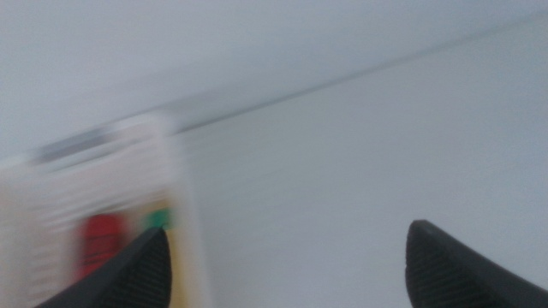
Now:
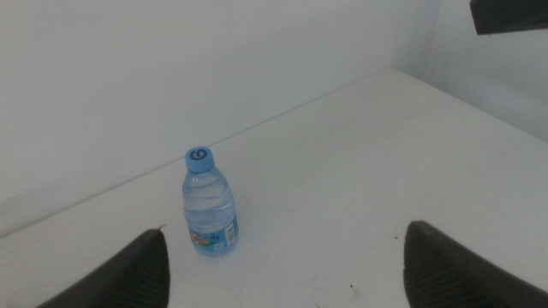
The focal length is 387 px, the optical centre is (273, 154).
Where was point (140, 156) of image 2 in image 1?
[327, 69]
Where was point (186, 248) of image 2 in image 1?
[375, 186]
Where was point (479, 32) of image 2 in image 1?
moved
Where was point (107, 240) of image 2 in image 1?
[289, 158]
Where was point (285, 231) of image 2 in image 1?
[498, 191]
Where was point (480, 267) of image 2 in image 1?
on the gripper
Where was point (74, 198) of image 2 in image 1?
[255, 105]
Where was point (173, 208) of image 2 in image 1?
[358, 135]
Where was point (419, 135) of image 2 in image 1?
out of view
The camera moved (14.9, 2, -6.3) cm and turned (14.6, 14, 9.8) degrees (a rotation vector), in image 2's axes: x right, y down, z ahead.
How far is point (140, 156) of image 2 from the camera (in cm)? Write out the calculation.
Same point in image 1: (327, 69)
Lens distortion: small
With the camera's turn undone = (327, 69) rotated by (-14.6, -14, -9.8) degrees = (225, 169)
Disparity in x = 225 - 140 = 85 px
Pixels from centre = 225 - 273 = -48 px
Depth = (focal length × move right - pixels from centre × move ahead) / disparity = (387 × 14.9 - (-48) × (-6.3)) / 85 = (5766.3 - 302.4) / 85 = 5463.9 / 85 = 64.3 cm
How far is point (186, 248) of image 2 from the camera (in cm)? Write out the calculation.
Same point in image 1: (375, 186)
Lens distortion: small
With the camera's turn undone = (375, 186) rotated by (-14.6, -14, -9.8) degrees = (293, 276)
Disparity in x = 293 - 186 = 107 px
Pixels from centre = 293 - 273 = 20 px
Depth = (focal length × move right - pixels from centre × move ahead) / disparity = (387 × 14.9 - 20 × (-6.3)) / 107 = (5766.3 - (-126)) / 107 = 5892.3 / 107 = 55.1 cm
